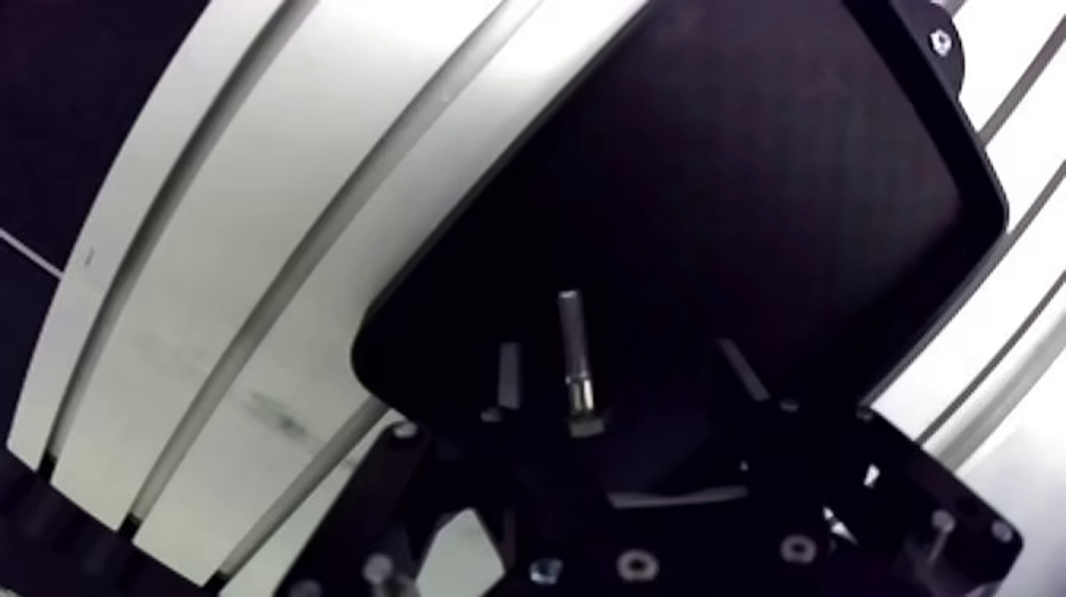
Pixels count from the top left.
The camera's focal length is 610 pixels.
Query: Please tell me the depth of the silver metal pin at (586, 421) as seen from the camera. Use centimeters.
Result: Roughly 18.8cm.
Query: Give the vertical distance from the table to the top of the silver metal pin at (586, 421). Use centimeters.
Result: Roughly 2.2cm.
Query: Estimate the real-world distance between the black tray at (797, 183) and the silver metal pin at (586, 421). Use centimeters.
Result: Roughly 10.2cm.
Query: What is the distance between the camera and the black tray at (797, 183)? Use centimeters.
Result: Roughly 17.6cm.
